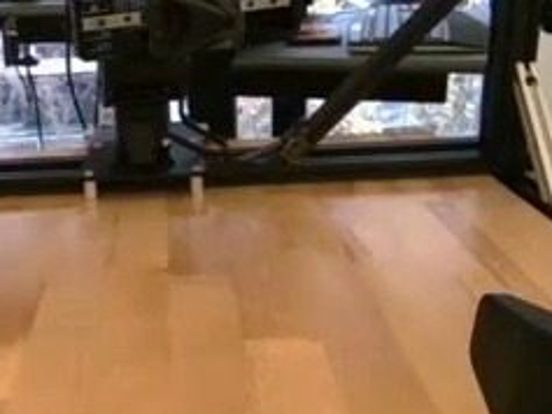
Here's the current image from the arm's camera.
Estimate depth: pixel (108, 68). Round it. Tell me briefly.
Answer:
Its depth is about 71 cm.
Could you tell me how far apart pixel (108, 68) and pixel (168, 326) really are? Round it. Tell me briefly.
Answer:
Roughly 31 cm in a straight line.
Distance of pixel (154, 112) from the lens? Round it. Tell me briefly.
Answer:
75 cm, roughly.
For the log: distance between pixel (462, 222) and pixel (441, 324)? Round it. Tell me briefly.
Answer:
About 19 cm, straight-line.
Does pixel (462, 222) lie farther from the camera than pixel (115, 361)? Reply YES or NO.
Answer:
YES
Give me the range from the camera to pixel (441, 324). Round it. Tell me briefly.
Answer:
That's 51 cm.
